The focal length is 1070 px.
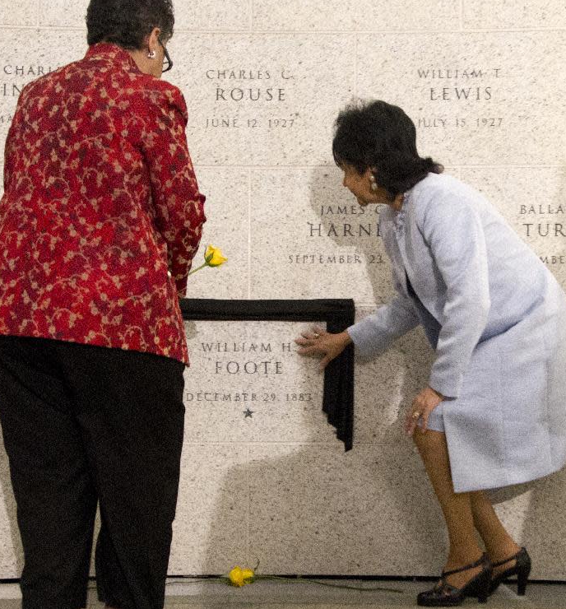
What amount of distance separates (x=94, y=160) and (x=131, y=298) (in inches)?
12.7

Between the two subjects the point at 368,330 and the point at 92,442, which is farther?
the point at 368,330

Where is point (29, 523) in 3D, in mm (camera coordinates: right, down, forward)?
(-614, 530, 2585)

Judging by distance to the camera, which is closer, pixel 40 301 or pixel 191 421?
pixel 40 301

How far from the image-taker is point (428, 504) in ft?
11.7

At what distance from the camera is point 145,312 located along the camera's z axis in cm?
247

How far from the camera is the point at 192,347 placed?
358cm

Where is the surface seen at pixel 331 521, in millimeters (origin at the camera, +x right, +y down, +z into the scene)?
(164, 725, 3576)

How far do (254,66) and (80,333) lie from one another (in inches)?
59.4

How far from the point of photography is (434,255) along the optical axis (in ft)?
10.1

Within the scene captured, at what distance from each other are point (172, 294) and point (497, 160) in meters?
1.45

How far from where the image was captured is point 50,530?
2.57 metres

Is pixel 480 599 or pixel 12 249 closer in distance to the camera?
pixel 12 249

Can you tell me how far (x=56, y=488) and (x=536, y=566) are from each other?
5.68 feet

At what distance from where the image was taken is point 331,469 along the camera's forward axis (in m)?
3.58

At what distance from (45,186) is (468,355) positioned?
51.1 inches

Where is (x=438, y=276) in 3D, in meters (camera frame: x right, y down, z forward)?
(0.46, -0.08, 3.18)

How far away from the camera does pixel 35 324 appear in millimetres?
2414

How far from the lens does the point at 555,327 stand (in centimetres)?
318

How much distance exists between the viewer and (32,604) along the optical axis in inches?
102

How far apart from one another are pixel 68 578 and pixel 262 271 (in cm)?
135
